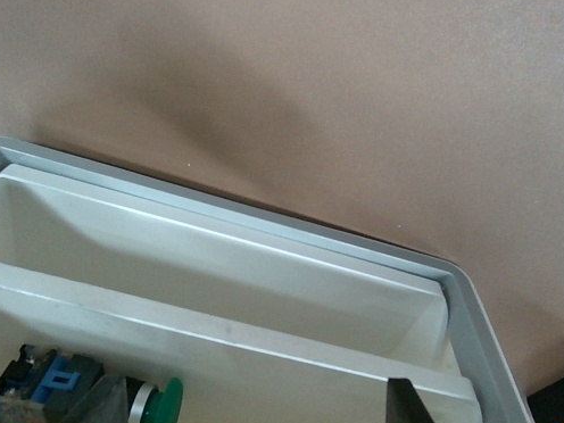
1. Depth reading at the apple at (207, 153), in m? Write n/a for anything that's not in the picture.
n/a
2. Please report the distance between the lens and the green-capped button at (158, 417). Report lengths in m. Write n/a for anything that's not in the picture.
0.19 m
